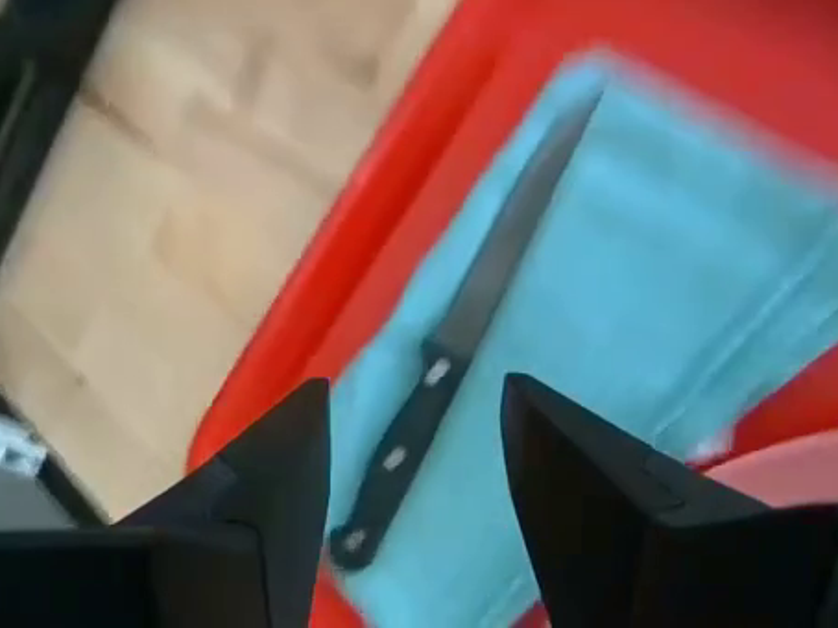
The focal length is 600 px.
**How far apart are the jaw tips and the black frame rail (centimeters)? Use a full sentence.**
The black frame rail is located 34.2 cm from the end effector's fingertips.

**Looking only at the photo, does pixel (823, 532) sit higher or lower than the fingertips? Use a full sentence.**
Pixel (823, 532) is lower in the photo.

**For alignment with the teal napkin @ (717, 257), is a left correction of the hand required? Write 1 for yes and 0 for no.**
0

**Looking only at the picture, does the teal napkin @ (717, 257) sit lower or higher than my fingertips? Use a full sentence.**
In the picture, the teal napkin @ (717, 257) appears higher than the fingertips.

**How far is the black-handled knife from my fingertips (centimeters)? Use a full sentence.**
Measured at the fingertips, my distance to the black-handled knife is 13.0 cm.

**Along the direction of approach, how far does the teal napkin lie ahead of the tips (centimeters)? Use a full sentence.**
For the fingertips to be even with the teal napkin, the arm must advance 9.5 cm.

